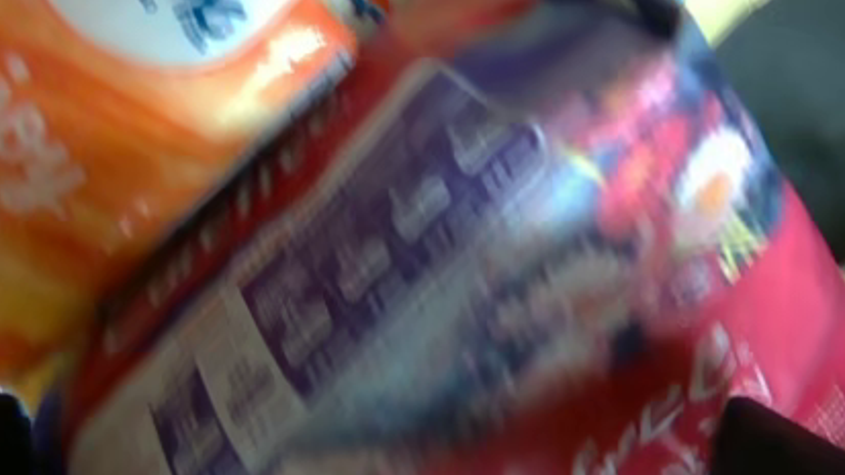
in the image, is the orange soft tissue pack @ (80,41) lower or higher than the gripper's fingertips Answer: higher
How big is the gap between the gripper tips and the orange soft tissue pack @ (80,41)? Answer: about 0.064 m
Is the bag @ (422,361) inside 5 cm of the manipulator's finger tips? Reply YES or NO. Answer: YES
